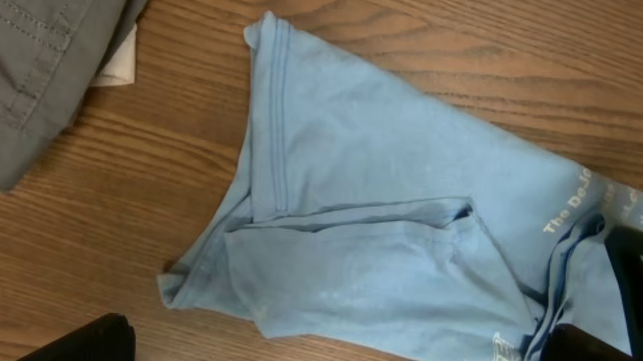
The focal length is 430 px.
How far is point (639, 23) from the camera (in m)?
0.312
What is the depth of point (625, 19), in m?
0.311
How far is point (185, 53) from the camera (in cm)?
29.1
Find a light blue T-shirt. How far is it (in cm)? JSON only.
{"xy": [402, 237], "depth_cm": 30.4}
